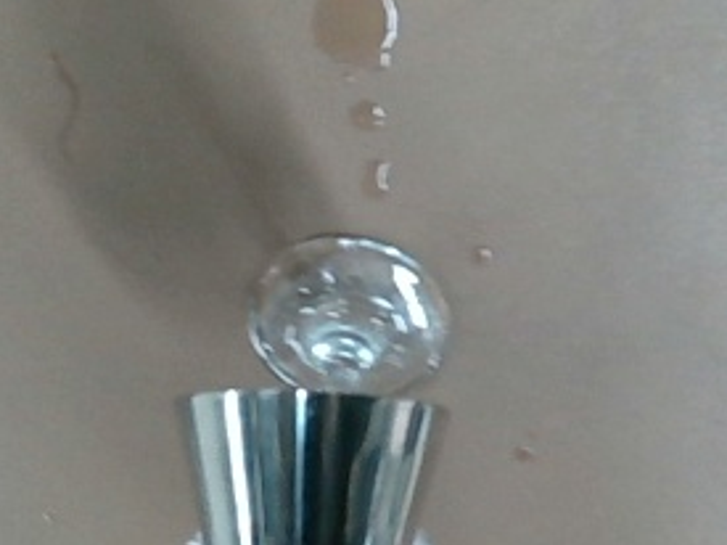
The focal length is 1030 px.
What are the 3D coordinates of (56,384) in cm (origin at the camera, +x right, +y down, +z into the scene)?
(-11.6, 4.3, 38.4)

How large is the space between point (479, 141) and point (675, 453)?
148 mm

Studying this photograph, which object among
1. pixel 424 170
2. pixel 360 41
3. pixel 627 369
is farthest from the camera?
pixel 627 369

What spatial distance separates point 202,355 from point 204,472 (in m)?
0.24

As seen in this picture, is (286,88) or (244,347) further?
(244,347)

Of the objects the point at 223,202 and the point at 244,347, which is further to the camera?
the point at 244,347

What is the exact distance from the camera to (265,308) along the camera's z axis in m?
0.36

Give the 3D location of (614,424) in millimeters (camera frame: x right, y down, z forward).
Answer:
(93, 56, 375)

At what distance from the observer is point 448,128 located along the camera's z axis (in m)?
0.32

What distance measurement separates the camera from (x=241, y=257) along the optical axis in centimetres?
34.9

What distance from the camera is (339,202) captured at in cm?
33.5

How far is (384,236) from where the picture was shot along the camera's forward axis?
0.34 m

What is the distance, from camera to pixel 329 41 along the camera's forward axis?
30.7 centimetres

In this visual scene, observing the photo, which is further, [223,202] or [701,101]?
[223,202]

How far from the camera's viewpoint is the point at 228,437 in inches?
5.04

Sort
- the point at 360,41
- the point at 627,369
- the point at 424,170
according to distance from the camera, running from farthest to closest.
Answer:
the point at 627,369 > the point at 424,170 > the point at 360,41

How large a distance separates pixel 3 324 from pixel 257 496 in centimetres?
27.0

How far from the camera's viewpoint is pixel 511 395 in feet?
1.22

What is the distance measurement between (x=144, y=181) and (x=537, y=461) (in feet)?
0.59

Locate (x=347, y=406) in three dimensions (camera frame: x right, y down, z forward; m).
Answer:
(-0.002, 0.017, 0.128)

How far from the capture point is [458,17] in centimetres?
30.0

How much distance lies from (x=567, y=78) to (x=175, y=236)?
0.445 feet

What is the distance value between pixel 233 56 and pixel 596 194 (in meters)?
0.12
